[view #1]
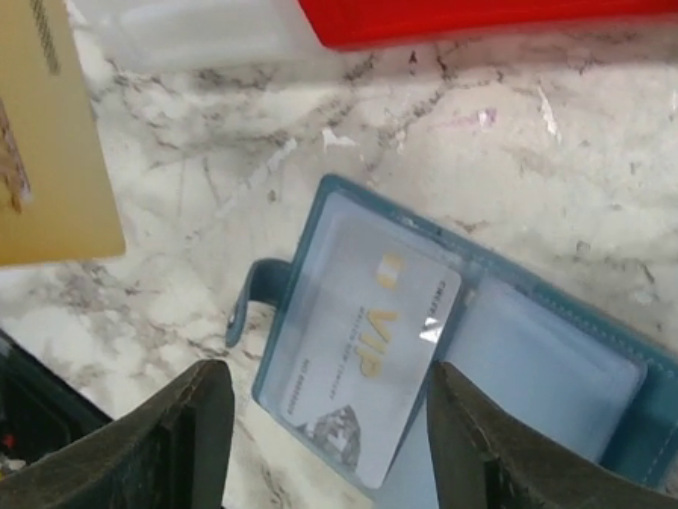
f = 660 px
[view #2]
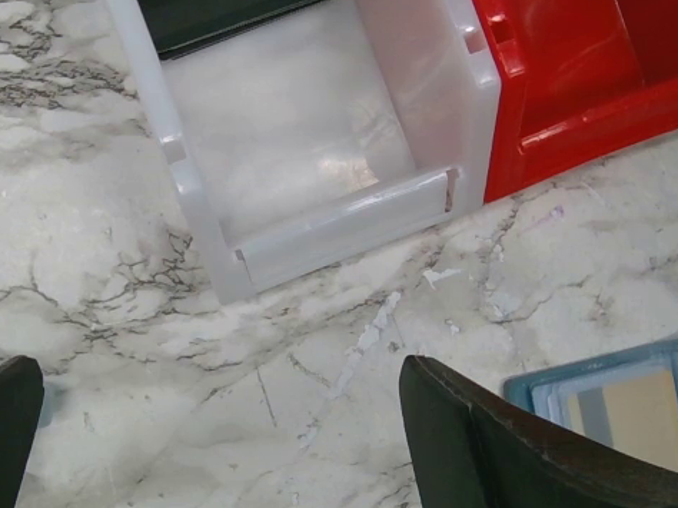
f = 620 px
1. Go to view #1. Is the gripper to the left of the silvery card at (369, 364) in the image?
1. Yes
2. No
1.
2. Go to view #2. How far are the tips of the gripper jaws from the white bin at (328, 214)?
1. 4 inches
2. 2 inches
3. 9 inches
1.
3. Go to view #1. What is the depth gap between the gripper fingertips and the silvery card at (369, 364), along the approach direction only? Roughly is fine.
2 inches.
